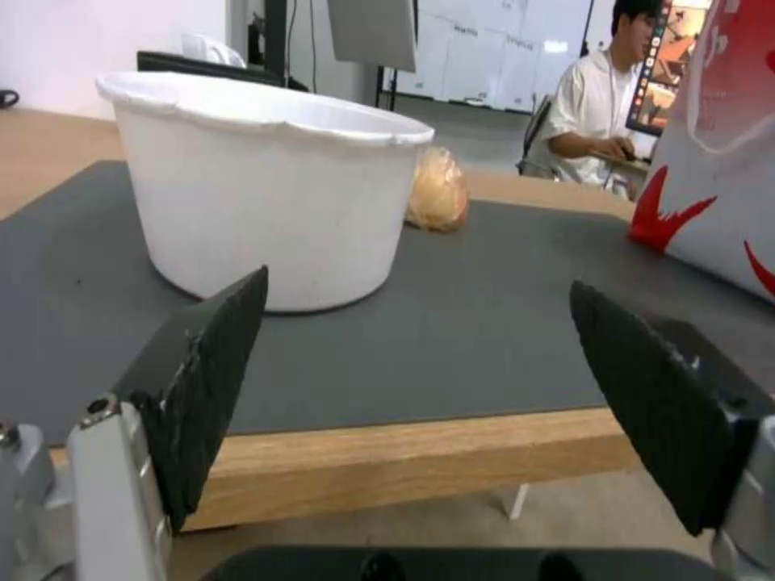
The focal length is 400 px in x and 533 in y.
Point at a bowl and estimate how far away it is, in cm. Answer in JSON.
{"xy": [267, 194], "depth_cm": 24.0}
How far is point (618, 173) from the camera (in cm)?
165.5
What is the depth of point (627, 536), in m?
1.218
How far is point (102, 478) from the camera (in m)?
0.065
